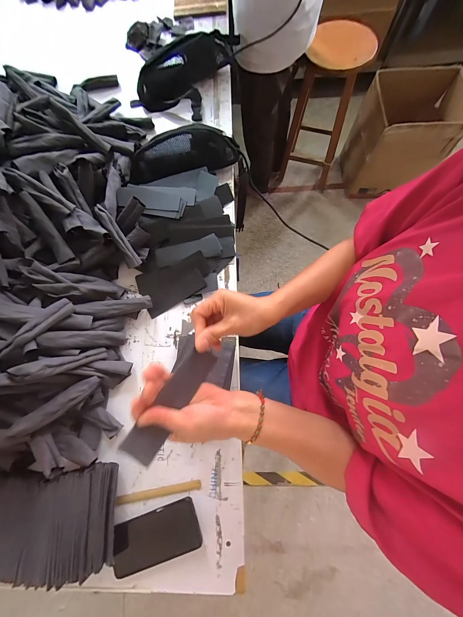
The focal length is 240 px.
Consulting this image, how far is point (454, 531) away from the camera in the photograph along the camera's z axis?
0.655 feet

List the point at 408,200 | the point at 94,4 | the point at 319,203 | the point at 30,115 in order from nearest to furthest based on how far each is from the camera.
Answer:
the point at 408,200
the point at 30,115
the point at 94,4
the point at 319,203

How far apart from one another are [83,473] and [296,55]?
54.40 inches

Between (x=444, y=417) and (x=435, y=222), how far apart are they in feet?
0.615

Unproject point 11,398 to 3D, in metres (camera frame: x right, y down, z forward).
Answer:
(-0.392, 0.160, 0.431)

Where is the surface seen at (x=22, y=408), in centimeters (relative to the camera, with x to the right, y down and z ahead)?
(-38.0, 18.2, 43.9)

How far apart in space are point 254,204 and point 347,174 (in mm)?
591

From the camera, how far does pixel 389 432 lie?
247mm

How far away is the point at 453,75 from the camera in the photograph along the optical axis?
45.52 inches

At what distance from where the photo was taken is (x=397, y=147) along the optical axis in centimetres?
112.9

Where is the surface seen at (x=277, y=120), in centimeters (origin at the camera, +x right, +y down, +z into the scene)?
(22.0, -89.1, 114.1)

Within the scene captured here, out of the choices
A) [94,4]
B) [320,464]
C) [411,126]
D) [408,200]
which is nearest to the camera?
[408,200]

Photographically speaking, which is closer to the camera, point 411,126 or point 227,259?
point 227,259

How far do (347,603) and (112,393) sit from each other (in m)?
1.456

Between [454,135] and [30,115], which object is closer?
[30,115]

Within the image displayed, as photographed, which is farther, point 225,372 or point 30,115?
point 30,115

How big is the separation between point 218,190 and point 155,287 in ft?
0.954

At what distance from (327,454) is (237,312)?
228 mm

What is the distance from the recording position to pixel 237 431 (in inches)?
12.22

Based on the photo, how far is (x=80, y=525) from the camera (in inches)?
16.80

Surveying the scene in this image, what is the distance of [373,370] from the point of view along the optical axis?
10.44 inches

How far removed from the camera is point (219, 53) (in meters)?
0.687

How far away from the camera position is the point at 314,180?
1551 mm
